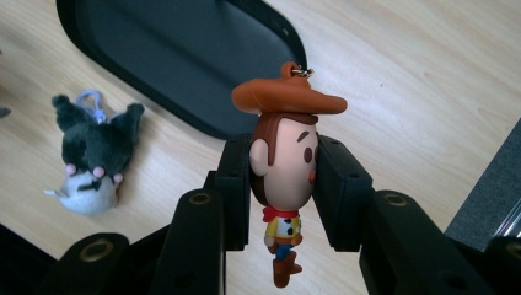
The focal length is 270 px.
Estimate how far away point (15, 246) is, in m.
0.330
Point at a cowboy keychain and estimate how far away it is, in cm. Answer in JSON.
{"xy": [283, 100], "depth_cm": 8.7}
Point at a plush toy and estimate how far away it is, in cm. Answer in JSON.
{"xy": [100, 139], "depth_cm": 27.4}
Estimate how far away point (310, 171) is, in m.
0.093
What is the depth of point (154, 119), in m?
0.318
